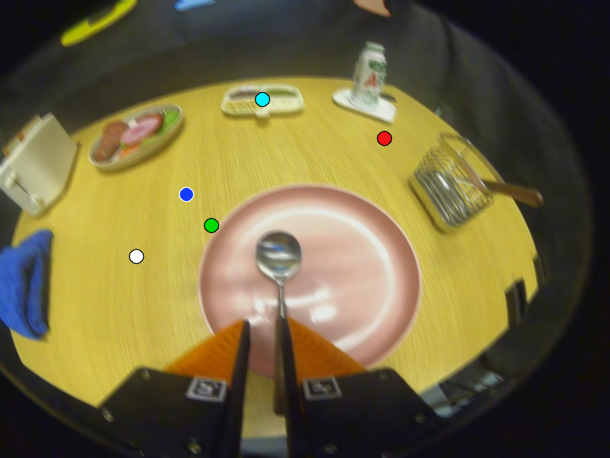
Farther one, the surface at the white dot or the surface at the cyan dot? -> The surface at the cyan dot
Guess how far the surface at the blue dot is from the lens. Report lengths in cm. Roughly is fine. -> About 24 cm
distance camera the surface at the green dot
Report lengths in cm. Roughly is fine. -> About 22 cm
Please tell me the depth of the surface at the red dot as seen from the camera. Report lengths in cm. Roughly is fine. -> About 37 cm
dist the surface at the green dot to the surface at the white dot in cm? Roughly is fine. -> About 10 cm
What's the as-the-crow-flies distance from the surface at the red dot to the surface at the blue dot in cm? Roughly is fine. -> About 36 cm
